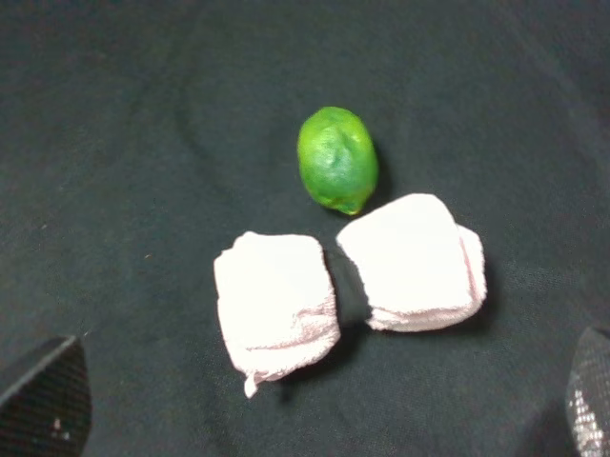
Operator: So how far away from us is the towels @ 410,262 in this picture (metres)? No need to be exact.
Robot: 0.37 m
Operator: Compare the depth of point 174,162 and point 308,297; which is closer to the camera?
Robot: Point 308,297
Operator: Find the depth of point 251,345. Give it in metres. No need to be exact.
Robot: 0.37 m
